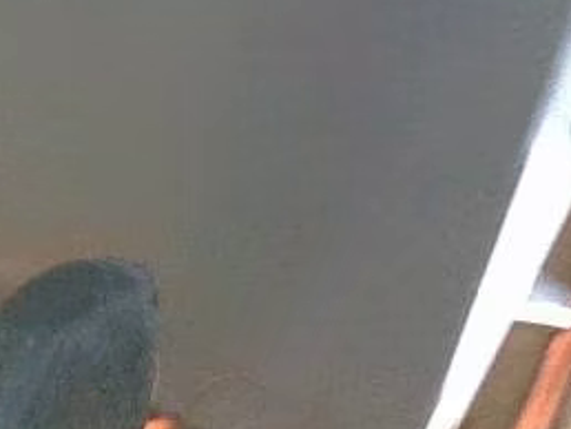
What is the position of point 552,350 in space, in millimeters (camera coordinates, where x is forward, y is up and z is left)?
(486, -76, -148)

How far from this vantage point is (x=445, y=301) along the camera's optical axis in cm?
29.3

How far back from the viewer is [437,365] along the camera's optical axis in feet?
1.007

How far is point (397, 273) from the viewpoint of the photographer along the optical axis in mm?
297

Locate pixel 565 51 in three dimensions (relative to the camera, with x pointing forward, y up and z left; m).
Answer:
(0.240, 0.044, -0.077)

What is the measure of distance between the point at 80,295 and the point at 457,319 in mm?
223

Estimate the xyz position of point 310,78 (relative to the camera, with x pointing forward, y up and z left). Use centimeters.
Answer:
(28.1, 4.2, -0.9)

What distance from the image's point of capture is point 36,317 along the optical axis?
81 millimetres

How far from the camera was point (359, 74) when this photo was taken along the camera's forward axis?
0.891 feet

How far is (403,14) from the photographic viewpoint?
10.09 inches

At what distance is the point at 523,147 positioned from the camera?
0.842ft

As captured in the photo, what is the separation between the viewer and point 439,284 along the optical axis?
0.292 m

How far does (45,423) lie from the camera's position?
7.0 centimetres
